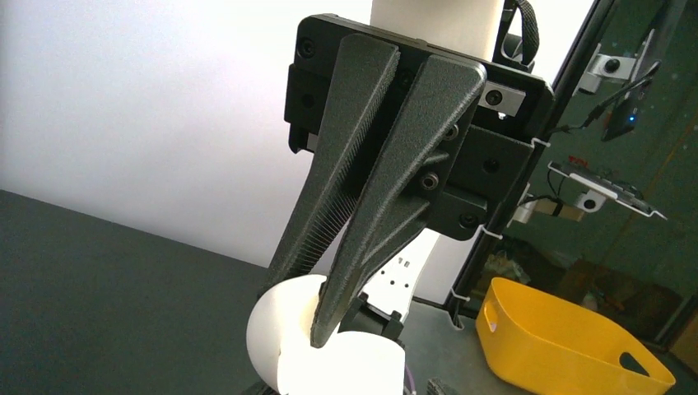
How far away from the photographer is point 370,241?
0.343 ft

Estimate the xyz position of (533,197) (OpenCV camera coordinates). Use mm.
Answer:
(367, -7, 720)

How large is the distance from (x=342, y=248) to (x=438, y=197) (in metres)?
0.054

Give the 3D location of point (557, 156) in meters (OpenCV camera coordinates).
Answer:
(1.503, -0.319, 2.600)

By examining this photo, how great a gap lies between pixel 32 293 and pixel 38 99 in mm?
383

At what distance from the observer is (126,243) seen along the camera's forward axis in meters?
0.653

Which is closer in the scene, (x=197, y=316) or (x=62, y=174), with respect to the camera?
(x=197, y=316)

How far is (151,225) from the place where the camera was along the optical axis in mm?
729

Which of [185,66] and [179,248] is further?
[179,248]

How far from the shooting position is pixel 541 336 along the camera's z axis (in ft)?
2.568

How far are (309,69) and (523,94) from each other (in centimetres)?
8.0

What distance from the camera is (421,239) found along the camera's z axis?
461 millimetres

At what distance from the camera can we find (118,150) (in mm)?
683

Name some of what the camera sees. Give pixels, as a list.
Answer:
- white charging case [269,338]
- yellow bin [560,346]

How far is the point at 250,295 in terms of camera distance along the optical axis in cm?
63.6

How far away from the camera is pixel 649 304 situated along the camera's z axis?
3067 millimetres

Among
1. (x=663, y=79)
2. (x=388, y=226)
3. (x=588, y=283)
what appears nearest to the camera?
(x=388, y=226)

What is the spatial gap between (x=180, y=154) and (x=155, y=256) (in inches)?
7.75
